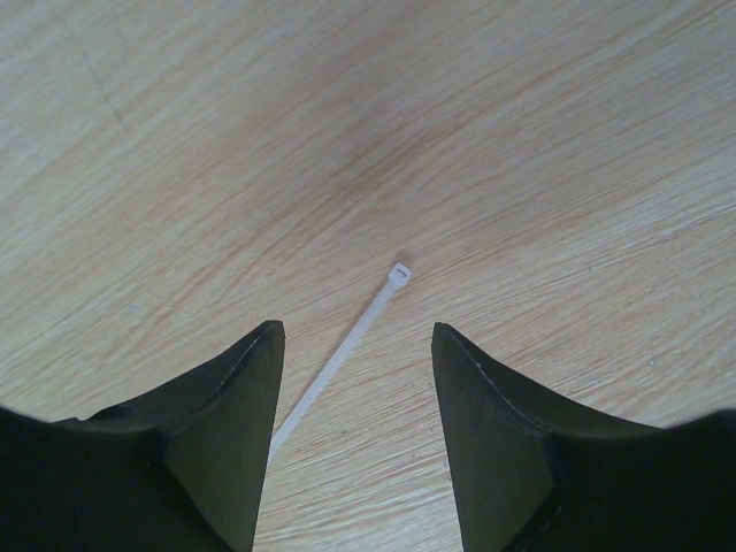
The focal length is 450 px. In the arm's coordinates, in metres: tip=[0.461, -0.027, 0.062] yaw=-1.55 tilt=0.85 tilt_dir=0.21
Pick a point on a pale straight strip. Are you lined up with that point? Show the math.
Pale straight strip: at (399, 275)
Where the gripper would land, going straight down: (379, 316)
Gap right in the picture ≈ 0.009 m
Gap up in the picture ≈ 0.018 m
Picture right, in the arm's axes = (cos(yaw), sin(yaw)) = (cos(-1.55), sin(-1.55)) = (0.021, -1.000)
Picture up, in the arm's axes = (-sin(yaw), cos(yaw)) = (1.000, 0.021)
Move = gap right * picture right + gap up * picture up = 0.009 * (0.021, -1.000) + 0.018 * (1.000, 0.021) = (0.018, -0.009) m
Goal = tip + move = (0.461, -0.027) + (0.018, -0.009) = (0.479, -0.036) m
Distance to move = sqrt(0.018^2 + (-0.009)^2) = 0.02012 m
Lined up (within 0.02 m)? 0.02012 >= 0.02, so no
